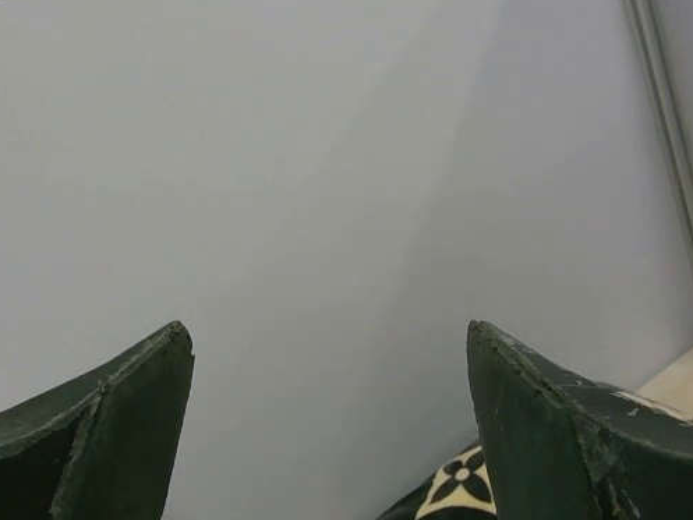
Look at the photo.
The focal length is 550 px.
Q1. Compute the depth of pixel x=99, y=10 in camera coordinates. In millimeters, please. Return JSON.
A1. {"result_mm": 591}

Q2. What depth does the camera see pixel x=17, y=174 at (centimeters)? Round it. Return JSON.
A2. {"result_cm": 58}

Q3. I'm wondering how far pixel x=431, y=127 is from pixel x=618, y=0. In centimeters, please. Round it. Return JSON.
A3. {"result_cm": 39}

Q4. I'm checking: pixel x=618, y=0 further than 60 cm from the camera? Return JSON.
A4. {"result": true}

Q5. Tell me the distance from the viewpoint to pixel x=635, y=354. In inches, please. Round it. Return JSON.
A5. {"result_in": 39}

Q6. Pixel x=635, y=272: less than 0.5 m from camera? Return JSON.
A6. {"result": false}

